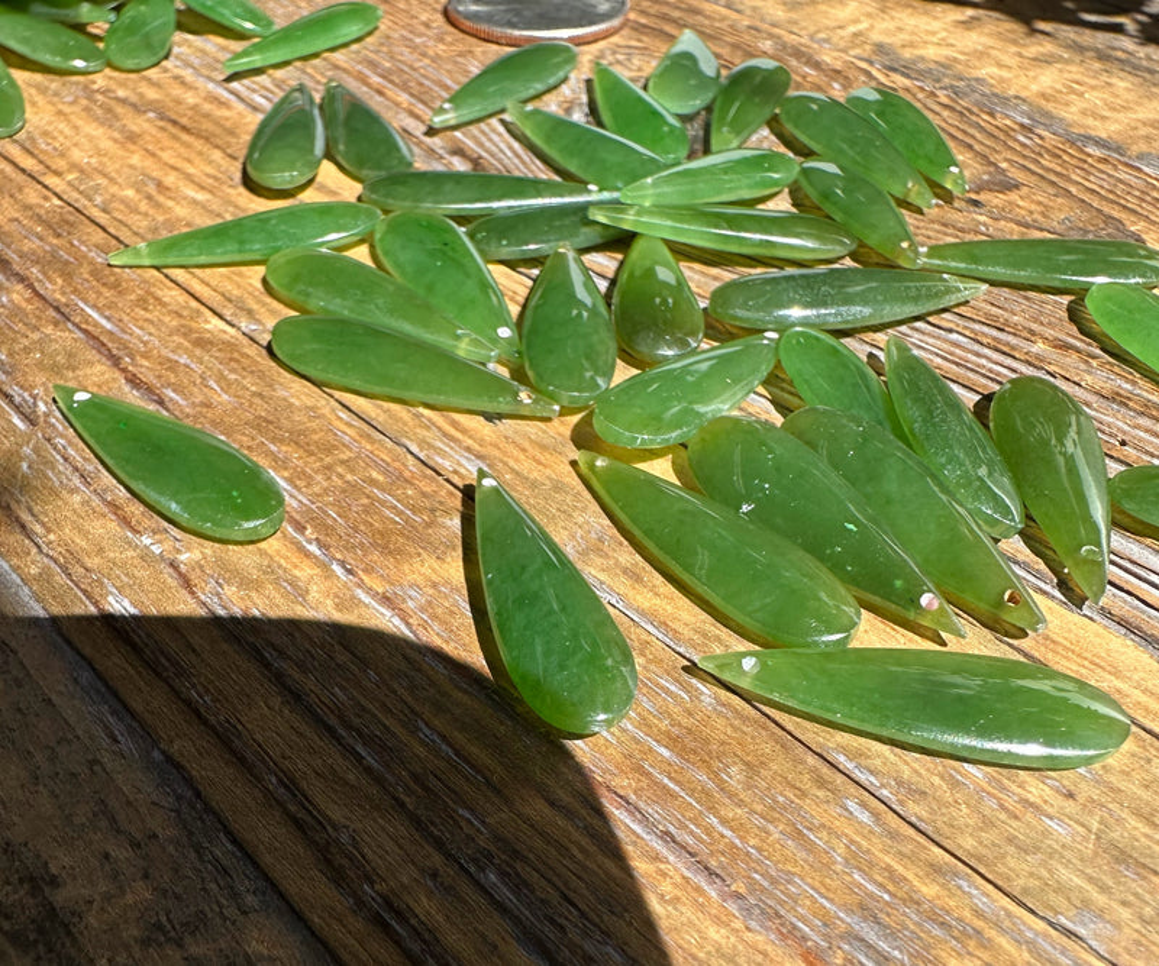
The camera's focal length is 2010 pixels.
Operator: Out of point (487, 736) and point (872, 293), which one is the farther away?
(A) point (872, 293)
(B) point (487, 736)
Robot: (A)
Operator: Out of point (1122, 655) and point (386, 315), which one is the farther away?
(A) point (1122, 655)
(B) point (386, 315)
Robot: (B)
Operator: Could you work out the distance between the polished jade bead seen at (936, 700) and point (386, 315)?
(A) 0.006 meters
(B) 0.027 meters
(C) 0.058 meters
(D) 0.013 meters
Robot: (C)
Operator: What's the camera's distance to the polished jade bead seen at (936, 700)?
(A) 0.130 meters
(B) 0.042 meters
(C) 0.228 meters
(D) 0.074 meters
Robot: (A)
